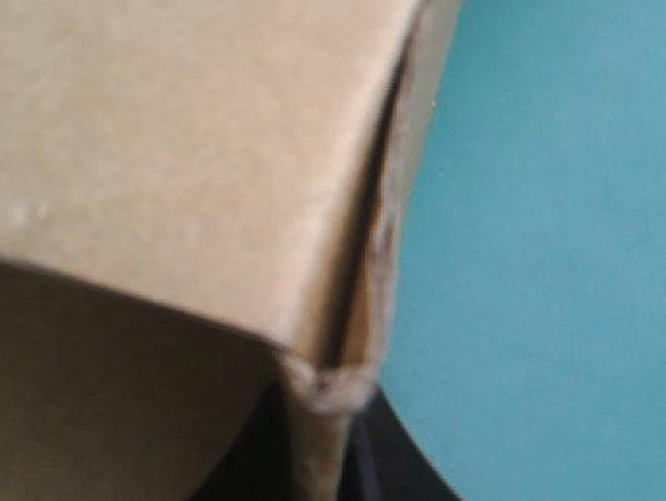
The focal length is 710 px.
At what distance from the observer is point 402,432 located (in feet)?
0.321

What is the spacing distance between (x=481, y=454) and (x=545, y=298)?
0.064 m

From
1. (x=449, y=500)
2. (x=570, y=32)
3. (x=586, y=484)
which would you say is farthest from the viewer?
(x=570, y=32)

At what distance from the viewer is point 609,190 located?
0.290 meters

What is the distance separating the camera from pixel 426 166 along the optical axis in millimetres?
293

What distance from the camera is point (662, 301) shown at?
0.272 metres

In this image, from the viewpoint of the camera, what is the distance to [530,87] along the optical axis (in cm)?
30.9

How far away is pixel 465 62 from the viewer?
1.029 ft

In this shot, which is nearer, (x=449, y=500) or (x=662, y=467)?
(x=449, y=500)

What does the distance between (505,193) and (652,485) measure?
0.385 ft

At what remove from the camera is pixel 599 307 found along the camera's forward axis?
0.888ft

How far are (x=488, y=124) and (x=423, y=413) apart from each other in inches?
4.93

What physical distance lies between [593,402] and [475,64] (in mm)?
150

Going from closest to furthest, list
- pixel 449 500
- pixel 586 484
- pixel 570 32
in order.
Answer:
pixel 449 500, pixel 586 484, pixel 570 32

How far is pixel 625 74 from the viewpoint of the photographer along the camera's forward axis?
0.311 m

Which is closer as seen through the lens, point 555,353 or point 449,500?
point 449,500

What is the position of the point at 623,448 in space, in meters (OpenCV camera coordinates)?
(0.100, 0.068, 0.251)

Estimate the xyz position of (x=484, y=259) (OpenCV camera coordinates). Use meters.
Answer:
(0.059, 0.004, 0.278)

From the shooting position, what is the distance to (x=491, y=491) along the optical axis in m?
0.245

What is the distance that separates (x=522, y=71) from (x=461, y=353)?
0.131 m

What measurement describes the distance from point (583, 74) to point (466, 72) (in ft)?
0.163

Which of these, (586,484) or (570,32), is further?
(570,32)

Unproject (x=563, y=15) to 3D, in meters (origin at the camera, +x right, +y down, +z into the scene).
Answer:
(0.103, -0.106, 0.324)
